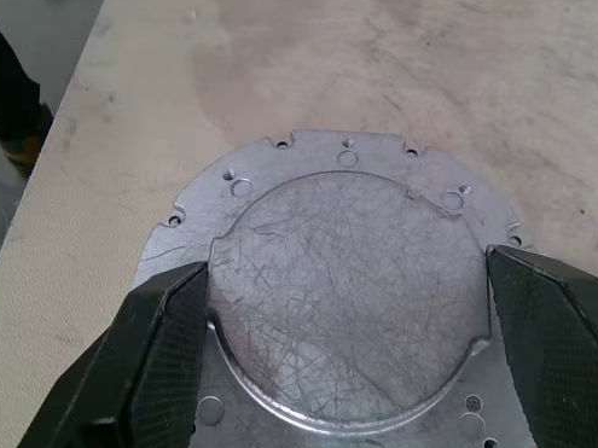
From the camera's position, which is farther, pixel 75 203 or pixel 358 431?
pixel 75 203

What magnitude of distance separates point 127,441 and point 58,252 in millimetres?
130

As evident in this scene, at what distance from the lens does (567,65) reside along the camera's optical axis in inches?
8.39

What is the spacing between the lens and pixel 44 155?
0.195 metres

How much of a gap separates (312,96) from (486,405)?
0.493ft

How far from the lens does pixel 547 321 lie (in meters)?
0.076

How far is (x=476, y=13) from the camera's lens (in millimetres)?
232

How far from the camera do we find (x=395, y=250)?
10.6 centimetres

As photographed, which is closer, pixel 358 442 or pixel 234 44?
pixel 358 442

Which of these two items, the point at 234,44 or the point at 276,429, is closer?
the point at 276,429

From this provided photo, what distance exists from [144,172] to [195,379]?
0.120 meters

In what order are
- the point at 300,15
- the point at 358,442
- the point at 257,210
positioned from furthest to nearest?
1. the point at 300,15
2. the point at 257,210
3. the point at 358,442

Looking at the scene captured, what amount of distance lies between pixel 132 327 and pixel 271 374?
1.32 inches

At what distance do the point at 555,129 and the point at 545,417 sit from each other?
0.508 ft

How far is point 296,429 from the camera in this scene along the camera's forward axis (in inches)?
3.50

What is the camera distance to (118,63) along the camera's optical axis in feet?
0.724

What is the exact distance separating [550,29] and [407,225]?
179mm

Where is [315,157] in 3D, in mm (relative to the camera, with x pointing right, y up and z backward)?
(4, 17, -119)

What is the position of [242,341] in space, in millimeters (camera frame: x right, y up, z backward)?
(-12, -24, -97)

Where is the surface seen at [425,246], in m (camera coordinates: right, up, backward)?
(0.028, -0.005, -0.106)

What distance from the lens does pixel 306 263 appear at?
0.342ft

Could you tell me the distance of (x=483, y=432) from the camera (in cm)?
9.0

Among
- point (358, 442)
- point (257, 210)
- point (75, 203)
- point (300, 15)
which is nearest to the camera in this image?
point (358, 442)
